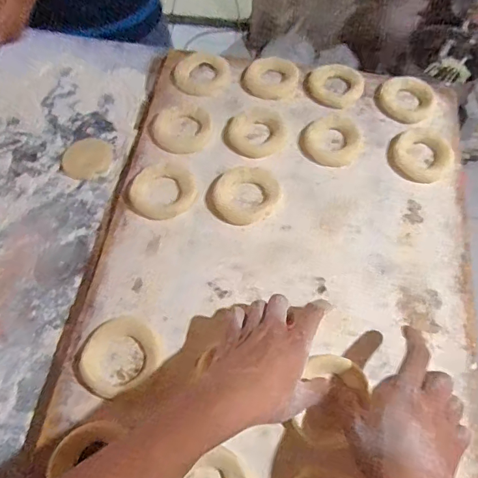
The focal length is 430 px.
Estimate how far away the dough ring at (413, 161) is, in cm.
54.2
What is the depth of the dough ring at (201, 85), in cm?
59.1
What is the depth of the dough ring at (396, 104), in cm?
58.2
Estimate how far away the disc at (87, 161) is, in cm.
56.8
